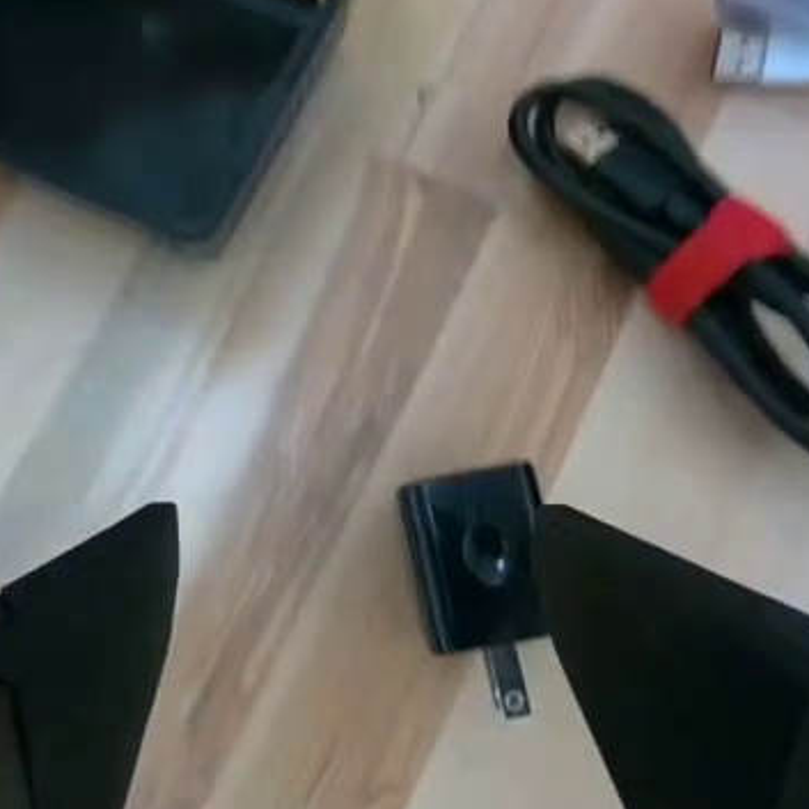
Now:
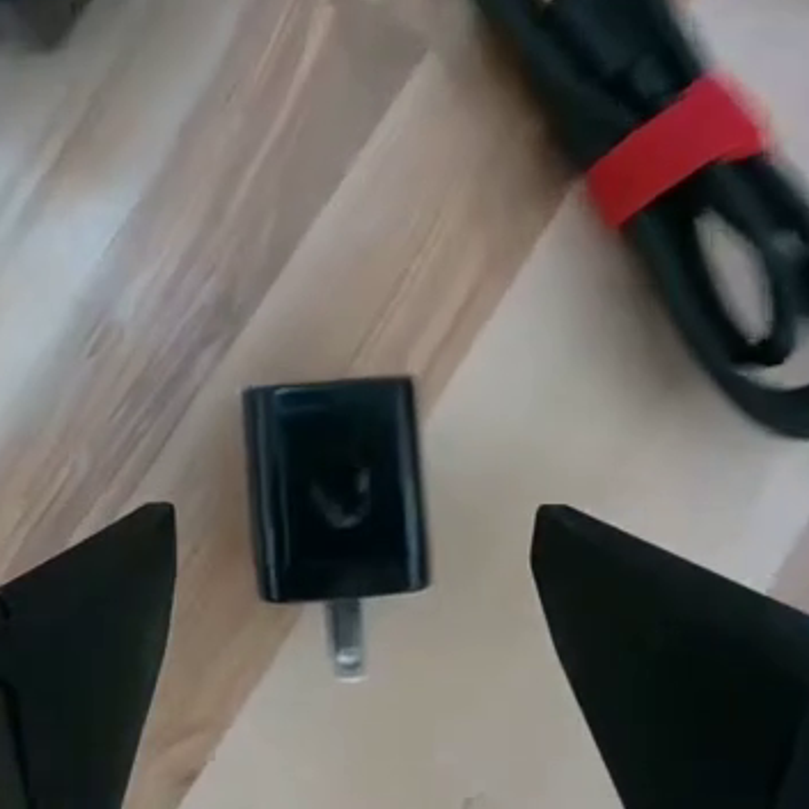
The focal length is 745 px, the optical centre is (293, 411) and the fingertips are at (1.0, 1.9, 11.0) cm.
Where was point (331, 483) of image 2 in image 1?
[478, 549]
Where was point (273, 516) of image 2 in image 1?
[436, 581]
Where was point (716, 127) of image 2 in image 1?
[743, 235]
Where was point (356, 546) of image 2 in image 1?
[504, 598]
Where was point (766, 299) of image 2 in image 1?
out of view
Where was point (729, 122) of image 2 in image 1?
[754, 229]
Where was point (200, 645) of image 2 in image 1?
[381, 711]
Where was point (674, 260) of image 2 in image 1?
[734, 344]
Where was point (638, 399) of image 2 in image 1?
[730, 464]
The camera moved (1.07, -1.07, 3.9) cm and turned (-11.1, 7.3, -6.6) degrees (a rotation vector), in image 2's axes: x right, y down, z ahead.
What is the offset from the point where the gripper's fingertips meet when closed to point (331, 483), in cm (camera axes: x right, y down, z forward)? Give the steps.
In image 1: (478, 549)
Lens distortion: small
Without the rotation = (478, 549) rotated by (11.1, -7.3, 6.6) degrees = (369, 416)
Shift in y = 416 - 483 = -67 px
Pixels from centre = 416 - 411 = 5 px
Depth = (focal length * move down - pixels from centre * move ahead) / shift = (745 * (-1.07) - 5 * 3.9) / (-67) = (-797.15 - 19.5) / (-67) = -816.65 / (-67) = 12.2 cm
Right of the camera = (x - centre x) * depth / focal length = (331 - 293) * 12.2 / 745 = 0.6 cm
Down from the camera = (y - centre y) * depth / focal length = (483 - 411) * 12.2 / 745 = 1.2 cm
Offset = (right, down, depth) - fingertips = (0.6, 1.2, 12.2) - (1.0, 1.9, 11.0) = (-0.4, -0.7, 1.2) cm
Between the fingers? maybe
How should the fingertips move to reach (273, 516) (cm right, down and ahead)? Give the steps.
In image 1: (436, 581)
Lens distortion: small
Without the rotation = (436, 581) rotated by (11.1, -7.3, 6.6) degrees = (326, 442)
Shift in y = 442 - 516 = -74 px
Pixels from centre = 442 - 411 = 31 px
Depth = (focal length * move down - pixels from centre * move ahead) / shift = (745 * (-1.07) - 31 * 3.9) / (-74) = (-797.15 - 120.9) / (-74) = -918.05 / (-74) = 12.4 cm
Right of the camera = (x - centre x) * depth / focal length = (273 - 293) * 12.4 / 745 = -0.3 cm
Down from the camera = (y - centre y) * depth / focal length = (516 - 411) * 12.4 / 745 = 1.7 cm
Offset = (right, down, depth) - fingertips = (-0.3, 1.7, 12.4) - (1.0, 1.9, 11.0) = (-1.3, -0.2, 1.4) cm
Between the fingers? maybe
